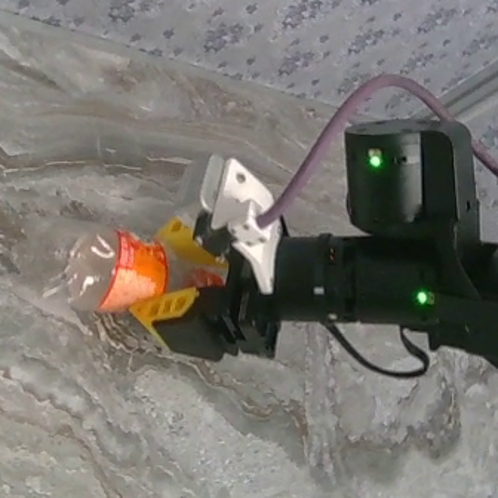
**Question:** how far to the bottle from the fingertips
**Answer:** The bottle sits 288 mm from the gripper's fingertips.

